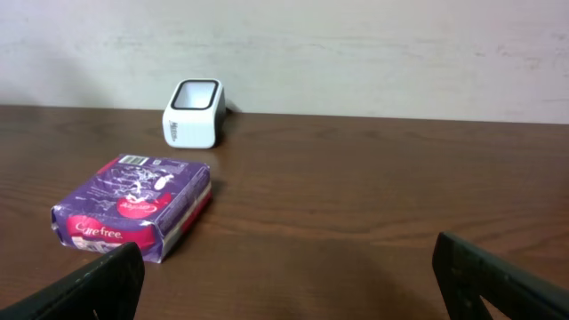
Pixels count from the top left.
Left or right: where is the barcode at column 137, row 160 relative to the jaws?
left
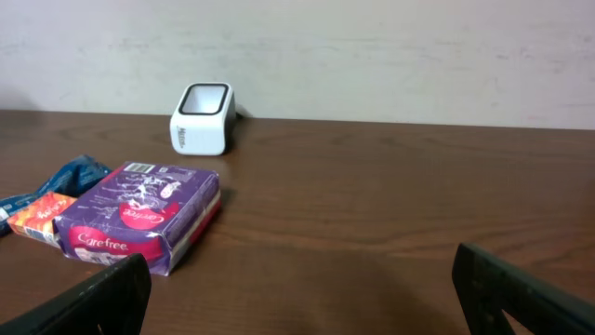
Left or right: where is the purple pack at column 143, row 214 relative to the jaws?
left
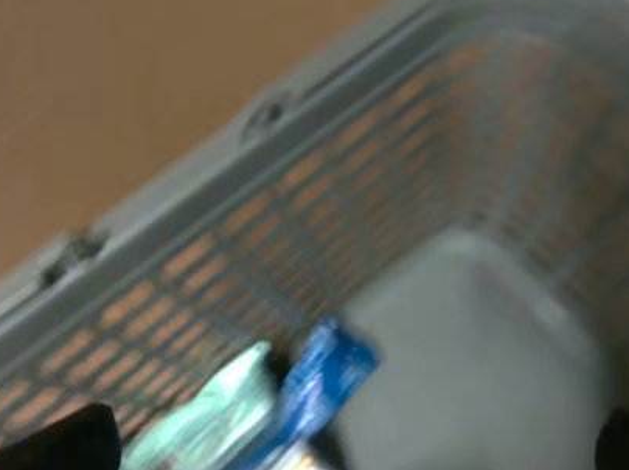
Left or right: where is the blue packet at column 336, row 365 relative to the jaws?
left
